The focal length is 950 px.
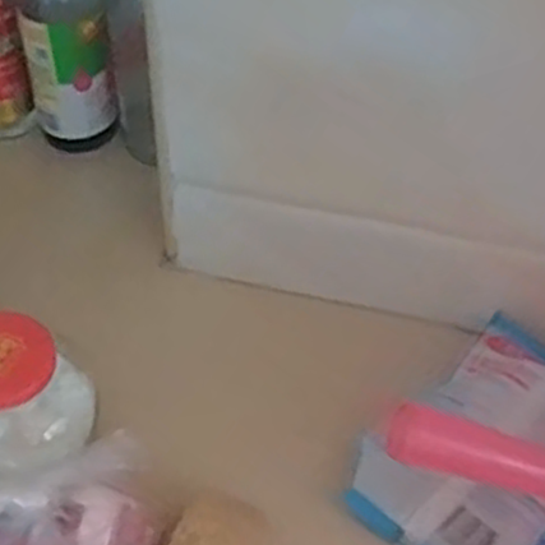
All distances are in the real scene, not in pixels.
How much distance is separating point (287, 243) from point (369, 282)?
6.5 centimetres

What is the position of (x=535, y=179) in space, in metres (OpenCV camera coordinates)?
(0.159, -0.056, 0.593)

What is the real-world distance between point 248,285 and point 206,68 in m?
0.194

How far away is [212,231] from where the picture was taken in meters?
0.697

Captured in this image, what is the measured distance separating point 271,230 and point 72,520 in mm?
260

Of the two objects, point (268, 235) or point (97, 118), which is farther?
point (97, 118)

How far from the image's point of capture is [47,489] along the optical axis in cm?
53.5

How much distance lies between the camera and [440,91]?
0.572 m

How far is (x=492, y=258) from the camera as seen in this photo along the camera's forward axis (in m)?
0.633

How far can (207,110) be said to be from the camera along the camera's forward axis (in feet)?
2.019

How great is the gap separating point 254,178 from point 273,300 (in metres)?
0.104

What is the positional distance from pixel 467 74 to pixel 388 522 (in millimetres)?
270

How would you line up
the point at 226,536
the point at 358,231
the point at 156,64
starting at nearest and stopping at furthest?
1. the point at 226,536
2. the point at 156,64
3. the point at 358,231

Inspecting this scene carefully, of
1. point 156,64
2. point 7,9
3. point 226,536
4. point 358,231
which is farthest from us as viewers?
point 7,9

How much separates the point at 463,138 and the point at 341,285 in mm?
154

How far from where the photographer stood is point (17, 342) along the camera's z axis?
53.8 centimetres

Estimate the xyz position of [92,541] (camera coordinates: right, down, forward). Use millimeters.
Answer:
(-101, 151, 518)

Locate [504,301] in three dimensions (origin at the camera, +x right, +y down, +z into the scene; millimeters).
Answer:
(157, 20, 657)

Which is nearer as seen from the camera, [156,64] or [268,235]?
[156,64]

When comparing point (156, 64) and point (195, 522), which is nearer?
point (195, 522)

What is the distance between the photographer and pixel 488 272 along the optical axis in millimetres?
642

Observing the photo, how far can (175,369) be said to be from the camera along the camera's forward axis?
2.440ft

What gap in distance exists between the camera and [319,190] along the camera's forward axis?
2.116 ft
